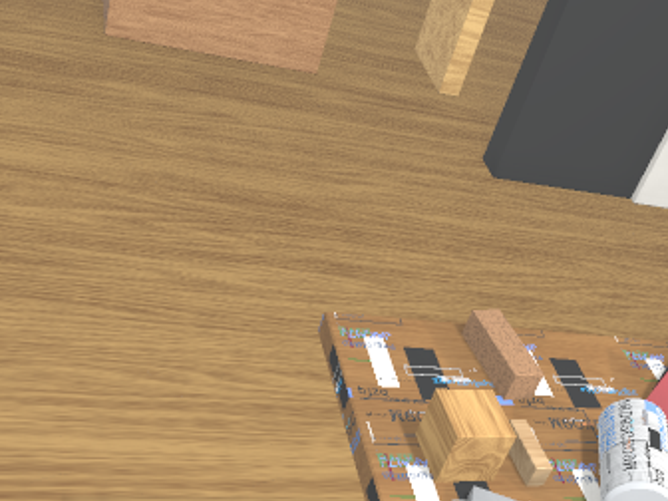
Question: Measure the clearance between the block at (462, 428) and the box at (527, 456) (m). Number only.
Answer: 0.03

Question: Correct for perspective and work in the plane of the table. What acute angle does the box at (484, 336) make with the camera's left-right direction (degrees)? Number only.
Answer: 70

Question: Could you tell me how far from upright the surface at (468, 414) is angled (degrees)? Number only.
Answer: 90

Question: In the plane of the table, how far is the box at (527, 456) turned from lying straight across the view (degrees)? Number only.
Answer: 74

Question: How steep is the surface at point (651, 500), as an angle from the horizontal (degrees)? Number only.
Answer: 89

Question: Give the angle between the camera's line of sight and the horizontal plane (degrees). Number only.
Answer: 33

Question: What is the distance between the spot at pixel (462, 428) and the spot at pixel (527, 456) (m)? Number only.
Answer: 0.09

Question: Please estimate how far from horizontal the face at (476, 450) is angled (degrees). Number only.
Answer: 90

